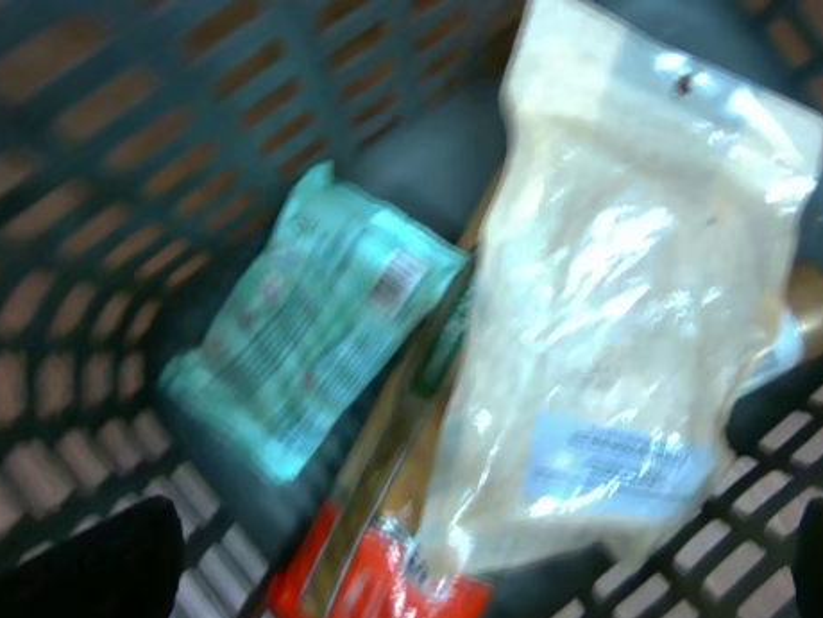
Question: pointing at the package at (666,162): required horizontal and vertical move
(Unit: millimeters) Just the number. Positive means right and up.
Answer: 78, 27

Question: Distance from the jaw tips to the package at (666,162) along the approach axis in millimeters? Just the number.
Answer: 176

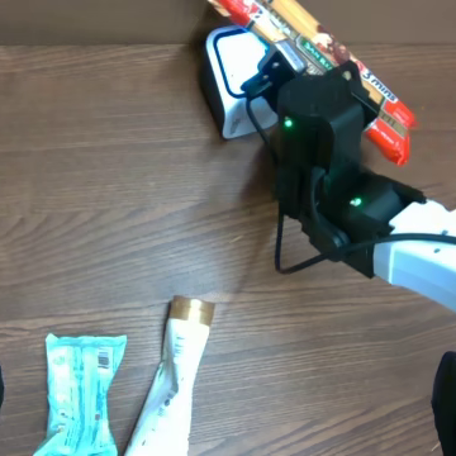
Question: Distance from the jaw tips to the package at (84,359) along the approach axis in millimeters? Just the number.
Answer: 262

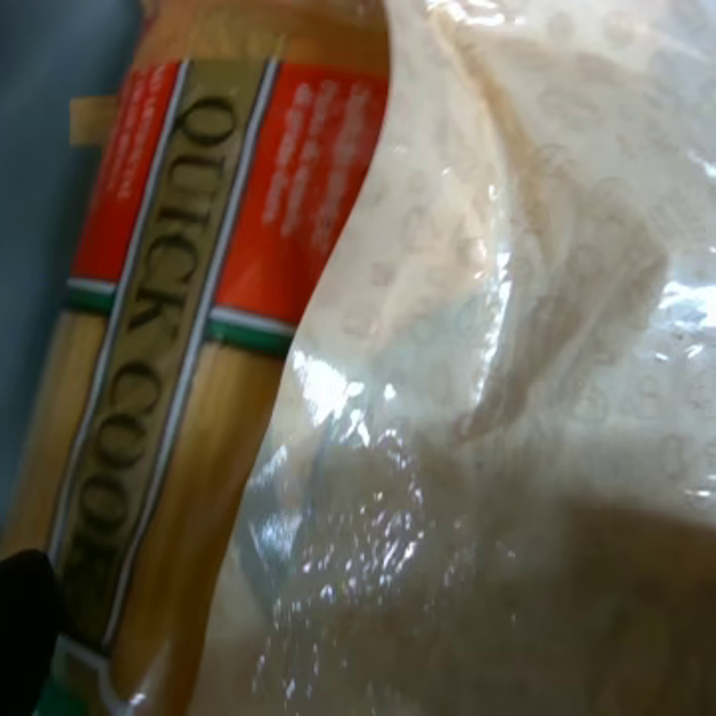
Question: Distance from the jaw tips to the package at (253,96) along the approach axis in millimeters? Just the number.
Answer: 30

